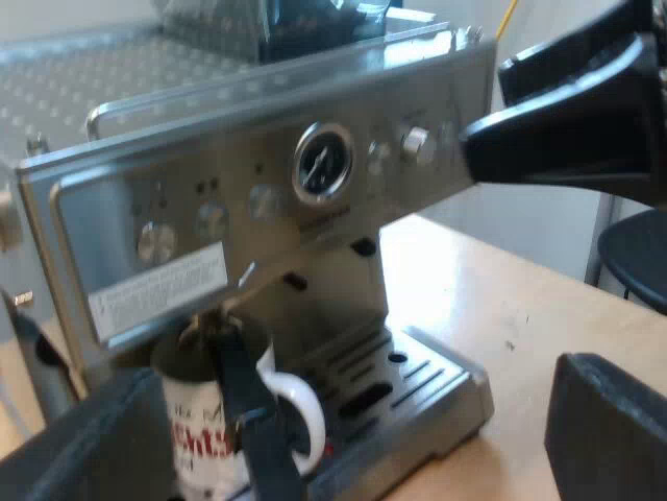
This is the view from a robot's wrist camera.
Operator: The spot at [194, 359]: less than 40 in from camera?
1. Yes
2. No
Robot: 1.
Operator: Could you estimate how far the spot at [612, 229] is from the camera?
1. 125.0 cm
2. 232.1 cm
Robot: 1.
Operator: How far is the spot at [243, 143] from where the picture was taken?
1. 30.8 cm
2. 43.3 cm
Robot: 1.
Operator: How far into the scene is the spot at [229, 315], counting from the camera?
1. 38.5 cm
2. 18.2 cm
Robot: 1.
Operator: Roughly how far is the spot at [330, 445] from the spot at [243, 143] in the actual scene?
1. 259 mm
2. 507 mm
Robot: 1.
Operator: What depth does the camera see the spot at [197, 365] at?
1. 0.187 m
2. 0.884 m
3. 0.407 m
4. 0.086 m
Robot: 3.
